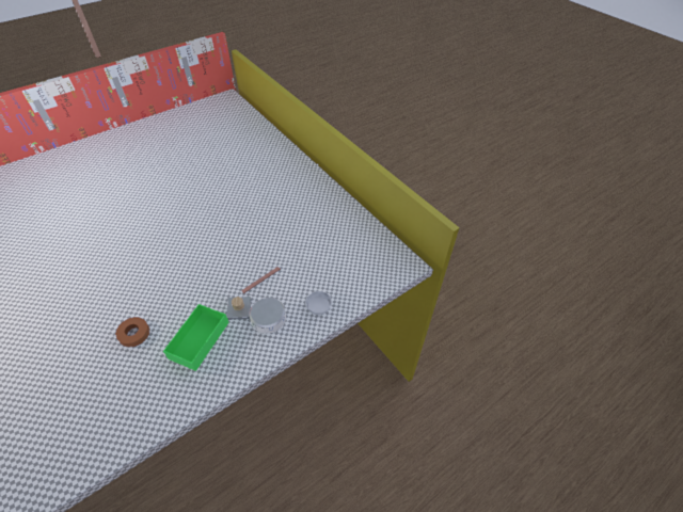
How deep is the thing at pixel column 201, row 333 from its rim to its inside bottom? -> Approx. 3.6 cm
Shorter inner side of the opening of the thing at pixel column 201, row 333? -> Approx. 7.2 cm
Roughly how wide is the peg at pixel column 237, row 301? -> Approx. 2.8 cm
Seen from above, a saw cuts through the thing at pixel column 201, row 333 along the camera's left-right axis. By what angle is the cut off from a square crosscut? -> Approx. 22°
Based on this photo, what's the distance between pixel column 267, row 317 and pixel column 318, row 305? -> Approx. 13.4 cm
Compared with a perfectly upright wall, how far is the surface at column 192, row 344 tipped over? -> Approx. 90°
